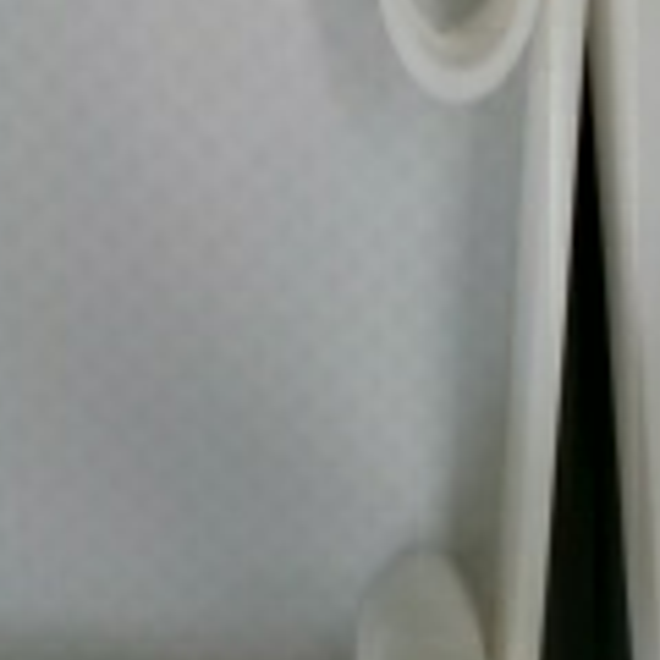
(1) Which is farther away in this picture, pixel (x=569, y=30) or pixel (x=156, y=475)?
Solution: pixel (x=156, y=475)
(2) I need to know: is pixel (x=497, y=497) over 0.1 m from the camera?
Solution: Yes.
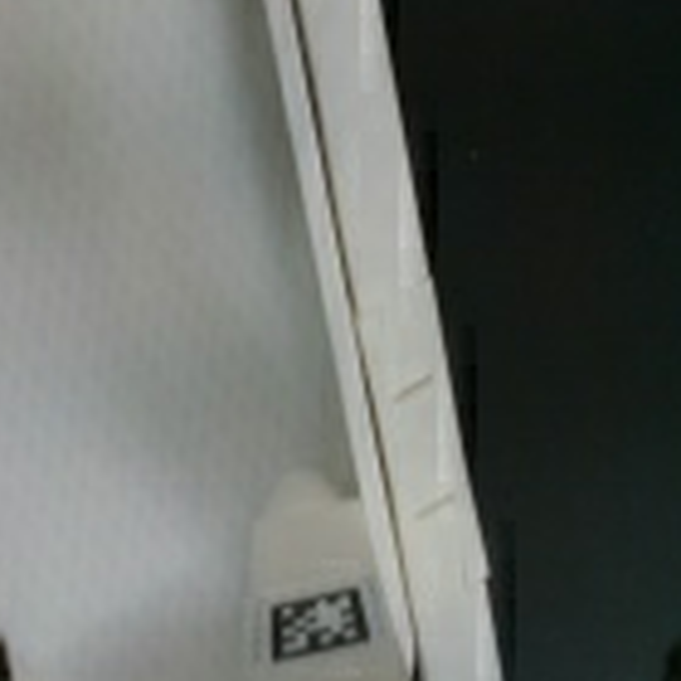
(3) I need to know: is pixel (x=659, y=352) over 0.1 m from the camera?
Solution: Yes.
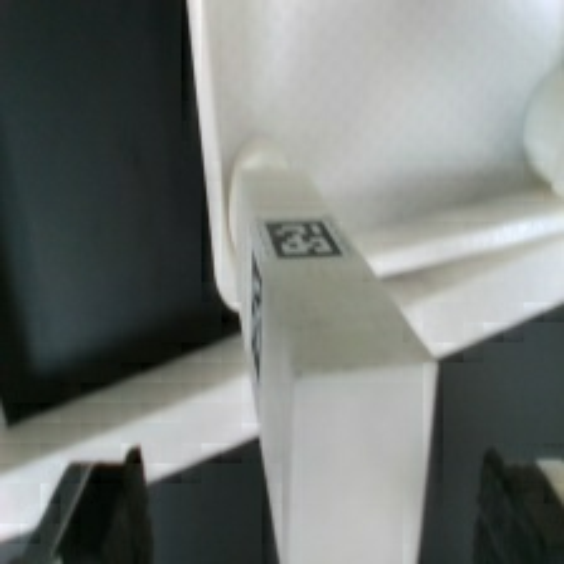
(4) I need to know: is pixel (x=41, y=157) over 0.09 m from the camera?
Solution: Yes.
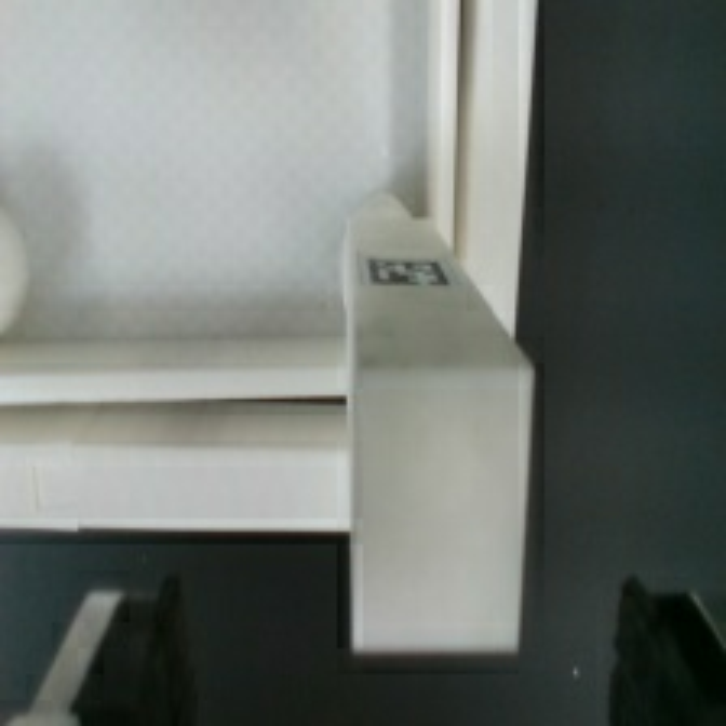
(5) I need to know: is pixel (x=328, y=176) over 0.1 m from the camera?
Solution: Yes.
